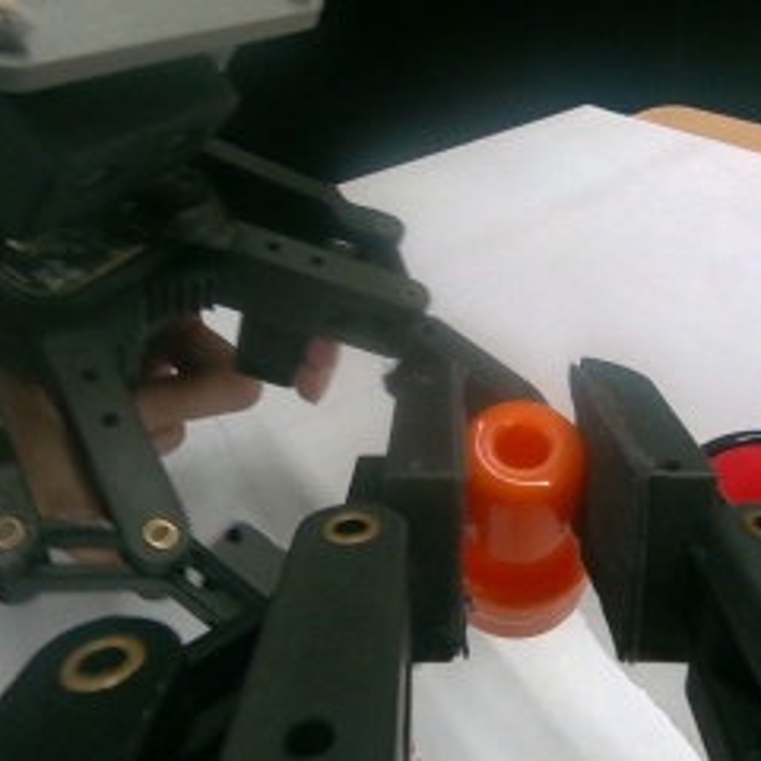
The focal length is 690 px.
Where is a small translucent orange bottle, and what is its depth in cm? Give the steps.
Pixel: (527, 451)
Endpoints: (524, 404), (524, 635)
Size in the image = 635 − 404 = 231 px
Physical size ≈ 3.3 cm
Distance = focal length × physical size / size in the image = 690 × 3.3 / 231 = 9.9 cm
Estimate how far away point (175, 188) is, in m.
0.142
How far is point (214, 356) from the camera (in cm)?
17.8
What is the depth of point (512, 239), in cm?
40.7
